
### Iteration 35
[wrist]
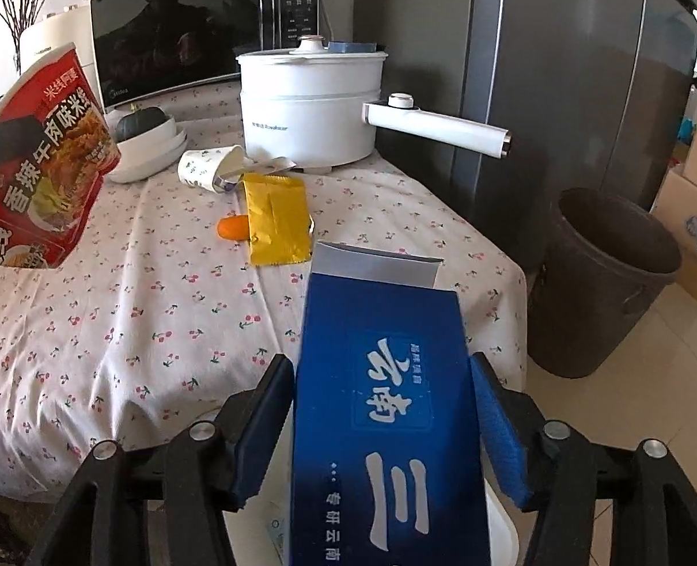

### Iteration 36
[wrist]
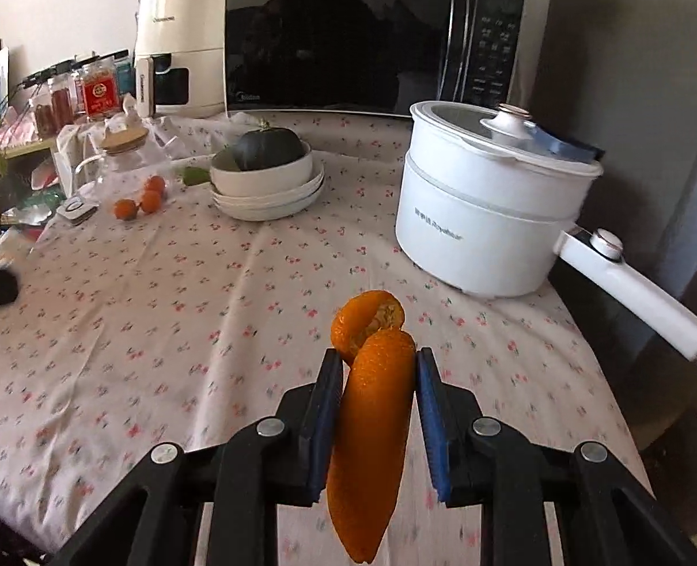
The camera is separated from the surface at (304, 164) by 45.8cm.
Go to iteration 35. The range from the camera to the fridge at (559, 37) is 38.0cm.
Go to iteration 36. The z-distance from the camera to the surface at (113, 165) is 56.6cm.
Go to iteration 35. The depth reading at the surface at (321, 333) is 11.2cm.
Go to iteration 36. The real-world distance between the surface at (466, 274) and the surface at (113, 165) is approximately 66.8cm.
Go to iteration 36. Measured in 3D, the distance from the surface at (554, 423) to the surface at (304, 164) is 42.4cm.
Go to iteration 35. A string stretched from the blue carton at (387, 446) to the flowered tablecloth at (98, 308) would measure 34.4cm.
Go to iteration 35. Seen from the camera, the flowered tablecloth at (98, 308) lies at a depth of 30.1cm.
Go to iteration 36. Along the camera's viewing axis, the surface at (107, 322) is 32.6cm out.
